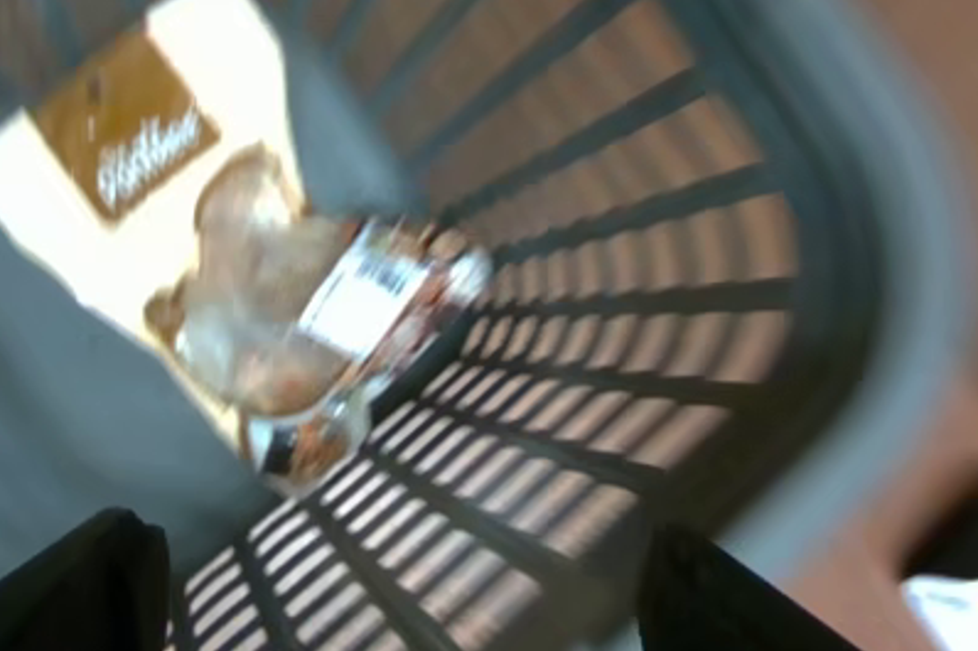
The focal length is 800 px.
On the wrist cam picture, the grey basket at [590, 84] is away from where the fingers aim, vertically, by 0.5 in up.
Relative to my fingers, the grey basket at [590, 84] is on my right.
The gripper's remaining advance to be level with the grey basket at [590, 84] is 7.7 in.
